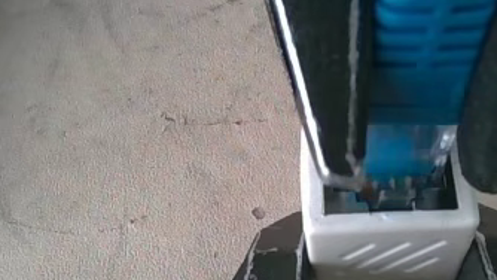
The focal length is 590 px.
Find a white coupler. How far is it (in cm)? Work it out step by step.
Pixel: (387, 259)
Edges: (303, 232), (477, 227)
Size in pixels = √((477 − 303)² + (232 − 227)²) = 174 px
Physical size ≈ 2.3 cm
Depth = focal length × physical size ÷ size in pixels = 590 × 2.3 ÷ 174 = 7.8 cm
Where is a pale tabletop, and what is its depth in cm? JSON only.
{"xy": [40, 136], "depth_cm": 11.7}
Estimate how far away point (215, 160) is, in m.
0.112
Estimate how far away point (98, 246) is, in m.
0.106
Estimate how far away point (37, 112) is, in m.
0.120
